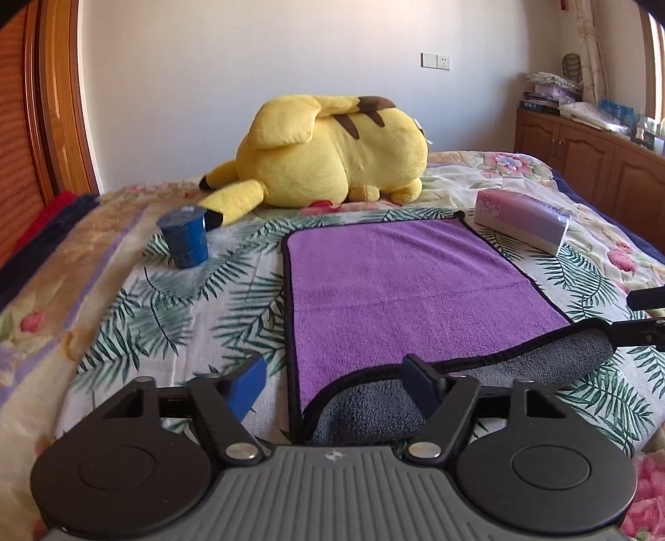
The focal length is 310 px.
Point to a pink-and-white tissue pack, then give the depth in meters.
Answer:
[522,223], 0.400 meters

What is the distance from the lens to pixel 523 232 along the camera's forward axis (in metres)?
0.404

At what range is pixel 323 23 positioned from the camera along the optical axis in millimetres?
1089

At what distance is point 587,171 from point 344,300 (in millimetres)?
1522

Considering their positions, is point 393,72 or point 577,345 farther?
point 393,72

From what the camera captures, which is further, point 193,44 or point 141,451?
point 193,44

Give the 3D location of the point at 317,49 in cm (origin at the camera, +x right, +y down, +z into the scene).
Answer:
(-9.0, -115.2, 116.9)

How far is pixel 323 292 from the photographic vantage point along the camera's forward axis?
30.9 centimetres

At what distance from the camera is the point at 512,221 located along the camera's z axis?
41.1 centimetres

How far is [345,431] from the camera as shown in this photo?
166 millimetres

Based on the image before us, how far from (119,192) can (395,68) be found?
137.9 cm

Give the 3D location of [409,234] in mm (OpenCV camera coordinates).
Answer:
(102, -75, 420)

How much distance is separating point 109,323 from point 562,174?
183.7 cm

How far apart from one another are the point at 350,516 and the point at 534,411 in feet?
0.231

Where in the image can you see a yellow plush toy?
[333,154]

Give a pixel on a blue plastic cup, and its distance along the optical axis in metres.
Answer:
(185,237), 0.341 metres

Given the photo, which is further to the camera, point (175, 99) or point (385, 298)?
point (175, 99)

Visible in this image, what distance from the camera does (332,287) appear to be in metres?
0.316

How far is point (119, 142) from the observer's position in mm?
1222

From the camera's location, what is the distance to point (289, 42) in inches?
44.36
